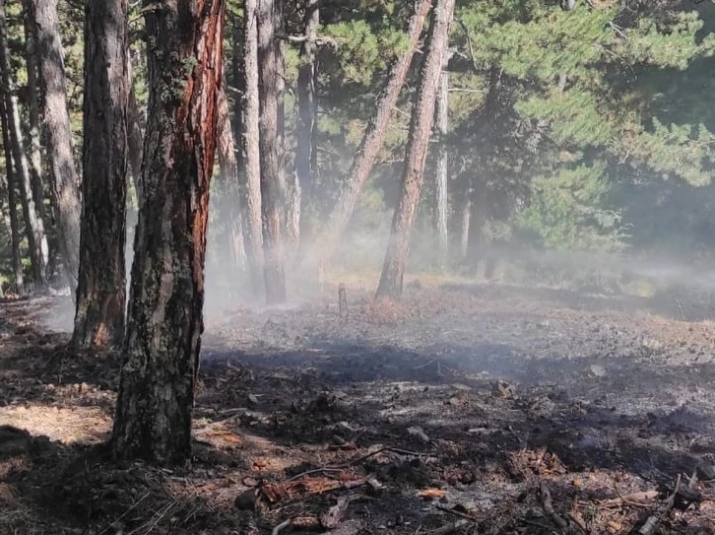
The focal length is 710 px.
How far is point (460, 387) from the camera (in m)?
8.898
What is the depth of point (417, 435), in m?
6.539
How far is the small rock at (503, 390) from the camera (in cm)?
850.0
